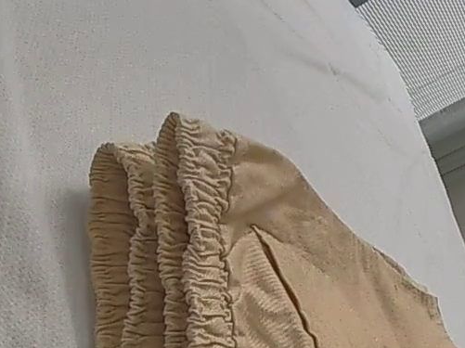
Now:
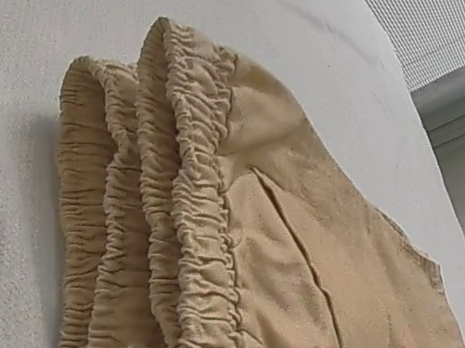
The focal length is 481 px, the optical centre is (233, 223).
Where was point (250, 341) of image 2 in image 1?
out of view
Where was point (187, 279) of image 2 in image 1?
[193, 333]
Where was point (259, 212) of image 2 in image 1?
[256, 269]
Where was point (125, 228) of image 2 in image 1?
[145, 289]
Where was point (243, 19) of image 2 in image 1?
[249, 74]
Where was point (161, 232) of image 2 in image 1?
[174, 294]
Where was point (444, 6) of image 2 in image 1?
[453, 34]
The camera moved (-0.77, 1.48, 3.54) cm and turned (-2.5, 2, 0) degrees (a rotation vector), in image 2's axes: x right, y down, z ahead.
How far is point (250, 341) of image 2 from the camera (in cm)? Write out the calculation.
Same point in image 1: out of view, so can't triangulate
Estimated depth ≈ 13.5 cm
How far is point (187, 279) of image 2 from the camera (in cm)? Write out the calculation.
Same point in image 1: (193, 333)
Lens distortion: small
Without the rotation = (193, 333) rotated by (2.5, -2, 0) degrees = (176, 311)
Disparity in y = 311 − 279 = 32 px
Pixels from centre = 311 − 223 = 88 px
Depth = (focal length × move down − pixels from centre × move ahead) / disparity = (481 × 1.48 − 88 × 3.54) / 32 = (711.88 − 311.52) / 32 = 400.36 / 32 = 12.5 cm
